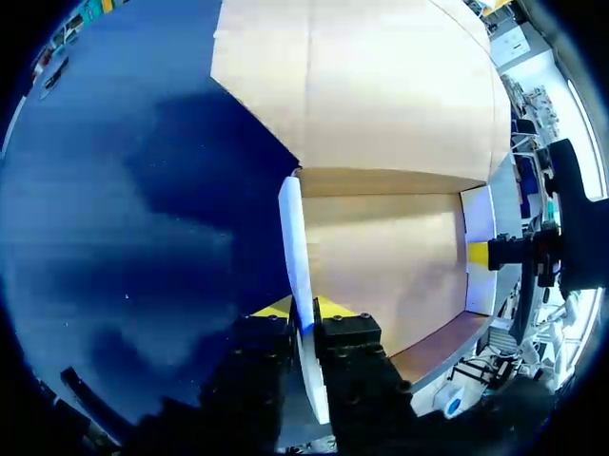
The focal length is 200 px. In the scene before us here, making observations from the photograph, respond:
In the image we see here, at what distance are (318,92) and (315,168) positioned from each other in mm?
32

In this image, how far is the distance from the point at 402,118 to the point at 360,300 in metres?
0.111

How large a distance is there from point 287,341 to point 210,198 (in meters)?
0.084

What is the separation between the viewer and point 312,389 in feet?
0.268

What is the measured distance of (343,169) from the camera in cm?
8.3

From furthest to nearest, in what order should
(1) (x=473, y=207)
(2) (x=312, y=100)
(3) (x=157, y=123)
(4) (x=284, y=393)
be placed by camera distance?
(1) (x=473, y=207) > (3) (x=157, y=123) > (2) (x=312, y=100) > (4) (x=284, y=393)

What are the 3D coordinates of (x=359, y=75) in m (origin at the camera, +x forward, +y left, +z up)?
(0.066, -0.022, 0.062)

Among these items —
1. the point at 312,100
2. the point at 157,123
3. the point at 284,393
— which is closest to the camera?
the point at 284,393

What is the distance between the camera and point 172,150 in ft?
0.321

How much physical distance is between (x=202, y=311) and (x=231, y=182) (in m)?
0.076

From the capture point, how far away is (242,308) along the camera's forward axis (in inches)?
4.06

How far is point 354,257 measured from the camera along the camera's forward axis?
0.124 metres

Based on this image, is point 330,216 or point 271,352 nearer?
point 271,352

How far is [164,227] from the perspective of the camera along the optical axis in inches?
3.69

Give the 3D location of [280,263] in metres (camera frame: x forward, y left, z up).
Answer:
(0.112, 0.015, -0.023)

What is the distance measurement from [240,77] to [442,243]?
19.0 cm

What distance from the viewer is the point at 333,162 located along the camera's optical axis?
80mm

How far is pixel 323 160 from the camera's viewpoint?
7.9 centimetres

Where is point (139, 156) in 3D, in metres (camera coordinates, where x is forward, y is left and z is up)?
(0.090, 0.106, 0.043)

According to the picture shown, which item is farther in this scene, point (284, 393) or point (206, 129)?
point (206, 129)

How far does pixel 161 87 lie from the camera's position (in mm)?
95

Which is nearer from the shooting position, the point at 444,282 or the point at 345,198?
the point at 345,198

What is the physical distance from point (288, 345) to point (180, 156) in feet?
0.381
